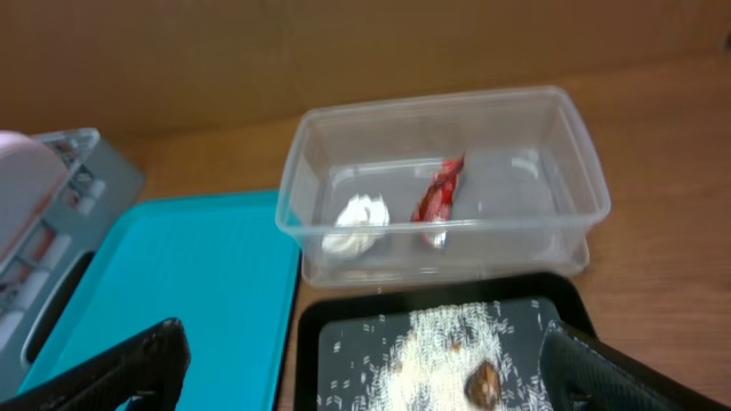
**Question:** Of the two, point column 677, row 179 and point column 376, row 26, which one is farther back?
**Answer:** point column 376, row 26

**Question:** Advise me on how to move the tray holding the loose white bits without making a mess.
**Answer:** Keep it level and move it slowly so the loose bits don't slide off or spill.

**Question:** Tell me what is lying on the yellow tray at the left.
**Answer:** The tray at the left is bright blue, not yellow, and nothing appears to be lying on it.

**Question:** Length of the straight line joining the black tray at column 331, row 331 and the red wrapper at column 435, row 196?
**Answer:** 20.1 centimetres

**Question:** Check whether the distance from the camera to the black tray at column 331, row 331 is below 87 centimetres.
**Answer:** yes

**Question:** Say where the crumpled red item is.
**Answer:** Inside the clear plastic container

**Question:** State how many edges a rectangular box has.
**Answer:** A rectangular box has 12 edges.

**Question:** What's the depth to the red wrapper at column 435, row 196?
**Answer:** 46.0 centimetres

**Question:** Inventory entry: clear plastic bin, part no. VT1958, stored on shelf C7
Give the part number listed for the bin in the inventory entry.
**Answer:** VT1958

